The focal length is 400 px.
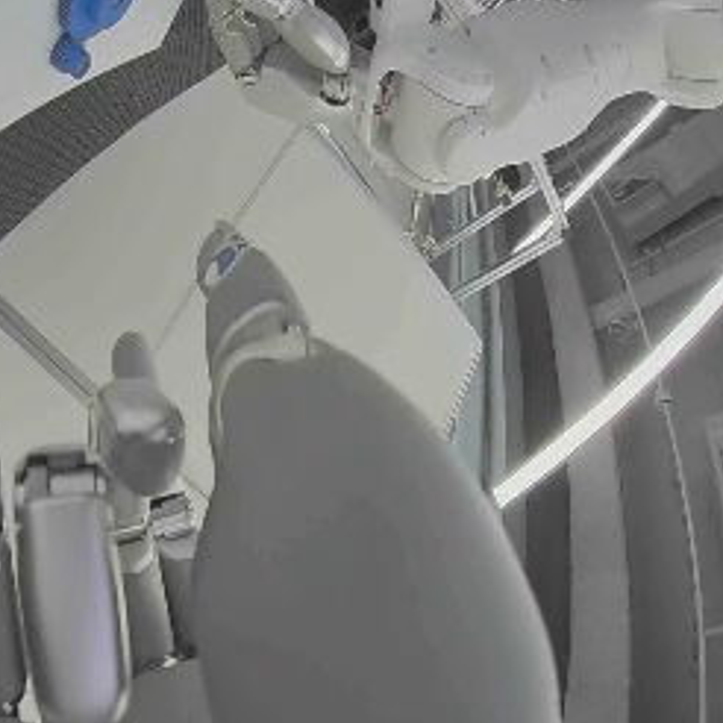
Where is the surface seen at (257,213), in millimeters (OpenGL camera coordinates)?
(-317, 385, -1217)

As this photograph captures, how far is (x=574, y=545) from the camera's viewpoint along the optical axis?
229.5cm

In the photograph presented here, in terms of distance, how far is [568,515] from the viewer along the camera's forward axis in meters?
2.439

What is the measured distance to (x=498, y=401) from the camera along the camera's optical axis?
2.866m

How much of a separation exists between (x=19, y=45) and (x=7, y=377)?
0.760 metres

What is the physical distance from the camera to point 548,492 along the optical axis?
263.0 centimetres

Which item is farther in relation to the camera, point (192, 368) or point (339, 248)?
point (339, 248)

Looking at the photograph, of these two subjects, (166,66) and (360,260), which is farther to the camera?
(360,260)

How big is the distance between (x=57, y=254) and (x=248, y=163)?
25.25 inches

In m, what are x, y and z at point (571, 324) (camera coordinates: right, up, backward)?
(1.692, 0.260, -3.066)

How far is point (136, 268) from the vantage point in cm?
93.6

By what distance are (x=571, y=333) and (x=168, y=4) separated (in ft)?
10.759

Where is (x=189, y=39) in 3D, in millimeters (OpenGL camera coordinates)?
(-188, 329, -408)

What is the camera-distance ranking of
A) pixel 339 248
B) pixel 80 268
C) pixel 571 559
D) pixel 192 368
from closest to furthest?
pixel 80 268 < pixel 192 368 < pixel 339 248 < pixel 571 559

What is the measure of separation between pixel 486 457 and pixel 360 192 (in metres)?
1.846

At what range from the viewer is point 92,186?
854 millimetres

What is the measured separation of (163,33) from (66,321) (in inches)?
26.86

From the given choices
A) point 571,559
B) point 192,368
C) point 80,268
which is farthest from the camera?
point 571,559

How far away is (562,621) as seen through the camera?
2.051m

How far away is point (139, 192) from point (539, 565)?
8.699 feet

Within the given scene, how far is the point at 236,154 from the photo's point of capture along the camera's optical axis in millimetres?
1172

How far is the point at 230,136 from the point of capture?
3.791 feet
